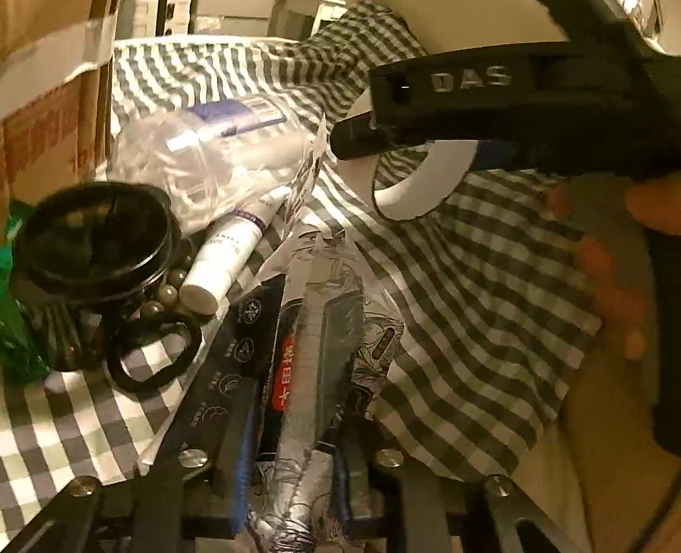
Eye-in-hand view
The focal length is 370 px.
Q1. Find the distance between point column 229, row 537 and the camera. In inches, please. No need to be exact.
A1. Close to 2in.

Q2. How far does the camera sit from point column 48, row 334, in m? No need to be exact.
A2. Maybe 0.10m.

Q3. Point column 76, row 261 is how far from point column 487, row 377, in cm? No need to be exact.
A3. Straight line: 20cm.

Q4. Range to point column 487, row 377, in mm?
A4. It's 180mm away.

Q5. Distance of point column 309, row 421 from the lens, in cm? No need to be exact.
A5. Somewhere near 10cm.

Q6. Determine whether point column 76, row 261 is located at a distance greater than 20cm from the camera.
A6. nope

